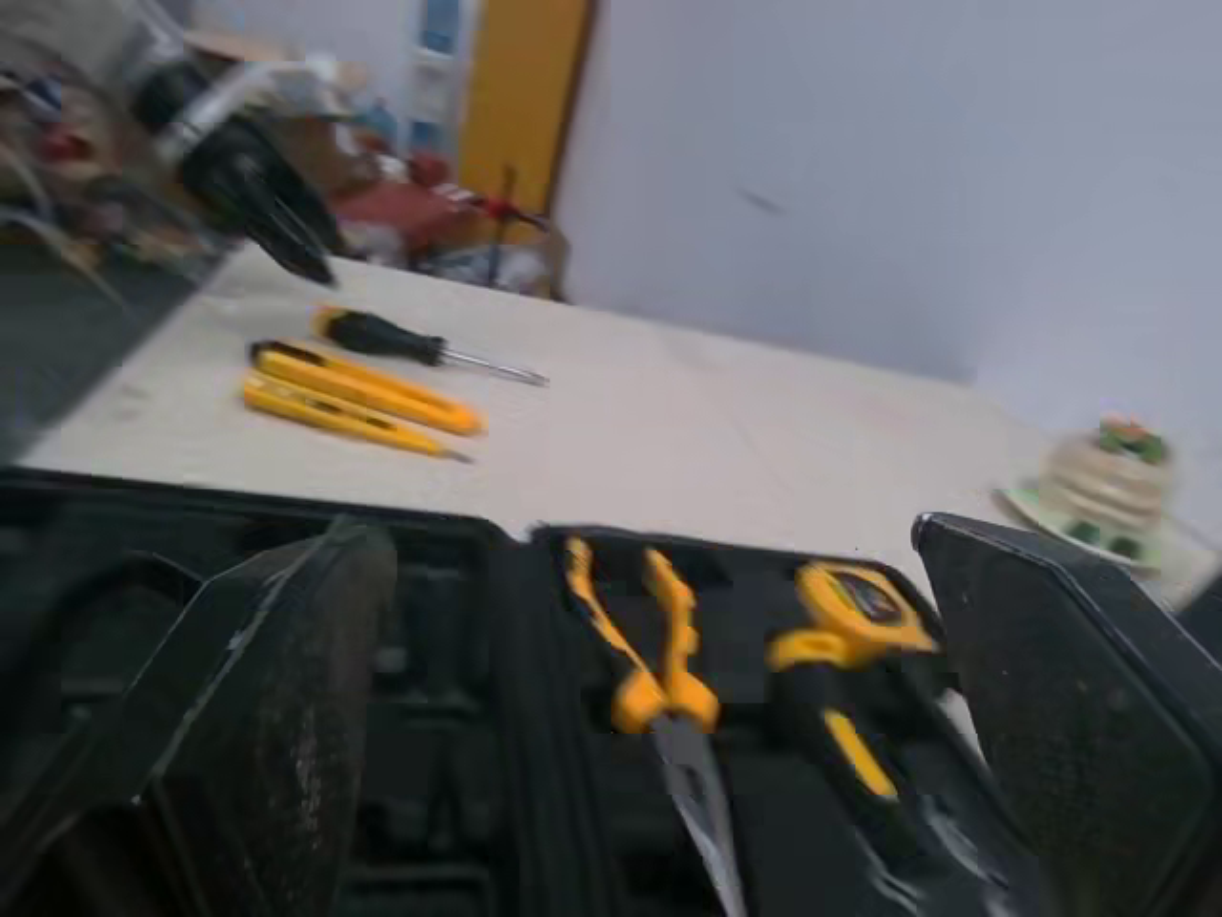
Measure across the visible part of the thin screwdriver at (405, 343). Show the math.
Physical size ≈ 15.9 cm
Edge pixels: (316, 321), (547, 379)
Size in pixels = √((547 - 316)² + (379 - 321)²) = 238 px
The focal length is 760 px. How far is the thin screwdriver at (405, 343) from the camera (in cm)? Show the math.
Depth = focal length · physical size / size in pixels = 760 · 15.9 / 238 = 50.8 cm
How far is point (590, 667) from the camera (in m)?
0.255
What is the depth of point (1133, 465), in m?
0.511
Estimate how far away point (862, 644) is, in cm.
30.2
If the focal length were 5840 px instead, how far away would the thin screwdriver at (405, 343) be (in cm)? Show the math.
Depth = focal length · physical size / size in pixels = 5840 · 15.9 / 238 = 390.2 cm
